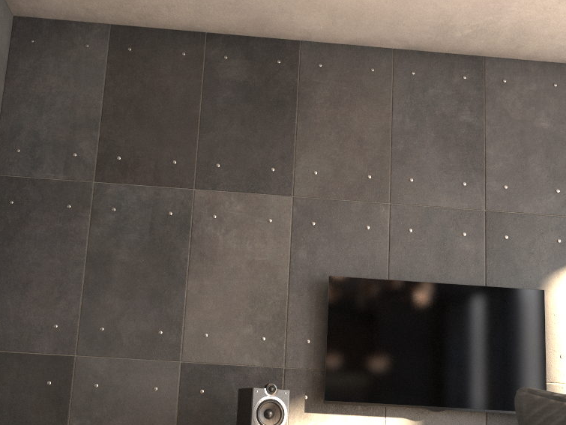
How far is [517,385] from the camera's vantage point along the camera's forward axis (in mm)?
3671

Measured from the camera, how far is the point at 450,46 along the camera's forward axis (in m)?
4.28

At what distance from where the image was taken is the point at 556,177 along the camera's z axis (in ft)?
13.6

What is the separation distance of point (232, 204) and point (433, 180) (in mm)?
1231

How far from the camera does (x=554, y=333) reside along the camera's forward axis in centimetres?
387

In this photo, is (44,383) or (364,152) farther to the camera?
(364,152)

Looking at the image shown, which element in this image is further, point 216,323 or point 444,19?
point 444,19

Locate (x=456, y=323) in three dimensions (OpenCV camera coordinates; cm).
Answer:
(99, 63, 375)

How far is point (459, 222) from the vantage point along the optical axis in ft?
13.2

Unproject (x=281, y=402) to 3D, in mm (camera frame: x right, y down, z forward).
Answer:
(-7, 927, 3166)

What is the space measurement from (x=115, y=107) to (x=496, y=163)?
2.34 m

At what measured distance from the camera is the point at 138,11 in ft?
13.4

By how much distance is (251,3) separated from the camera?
13.0 feet

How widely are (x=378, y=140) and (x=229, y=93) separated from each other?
95cm

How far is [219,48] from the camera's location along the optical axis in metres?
4.22

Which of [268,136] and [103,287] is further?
[268,136]

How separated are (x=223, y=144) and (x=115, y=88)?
0.74 m

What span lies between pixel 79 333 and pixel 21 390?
0.44 meters

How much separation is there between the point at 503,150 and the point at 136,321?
2452 millimetres

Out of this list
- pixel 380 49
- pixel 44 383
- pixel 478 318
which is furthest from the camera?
pixel 380 49

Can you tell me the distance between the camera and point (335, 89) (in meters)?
4.21

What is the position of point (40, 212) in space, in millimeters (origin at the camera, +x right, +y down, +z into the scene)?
(-1397, 1, 3827)

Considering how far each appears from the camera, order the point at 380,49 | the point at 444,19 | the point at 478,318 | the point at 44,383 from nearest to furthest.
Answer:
the point at 44,383
the point at 478,318
the point at 444,19
the point at 380,49
